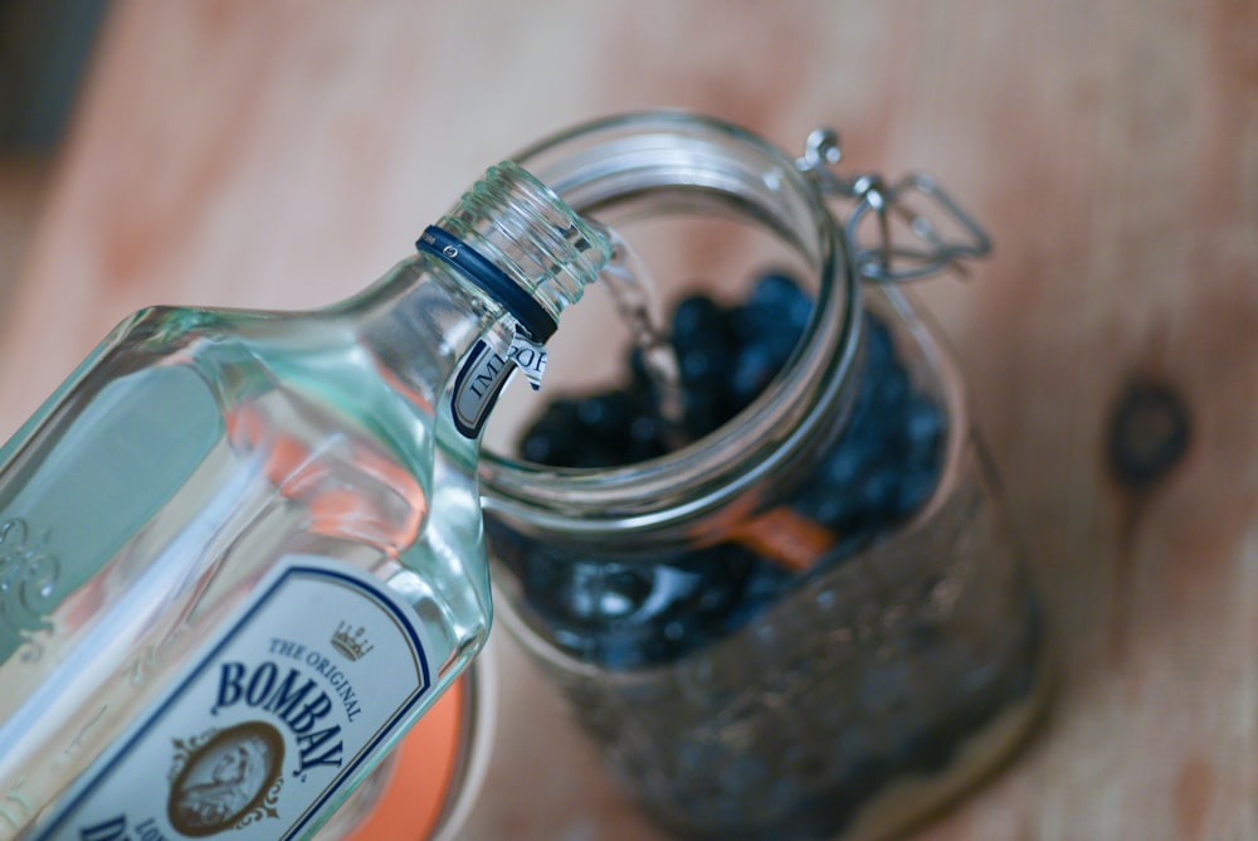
From the image, estimate how long the threaded bottle neck at x=530, y=236 really is. In cm, please. Roughly is fine.
I make the threaded bottle neck at x=530, y=236 about 3 cm.

Edge to edge, how wide is the bottle neck at x=478, y=285 (cm)? Roughly is fine.
Around 3 cm across.

Quick check: width of the jar mouth (cm)? Roughly is fine.
About 8 cm across.

What distance separates the bottle label at x=492, y=380 from the camera (cm)? Roughly is fine.
36 cm or so.

What's the distance to the threaded bottle neck at x=530, y=236 from the camera position (cm)? Roughly is fine.
Estimated at 34 cm.

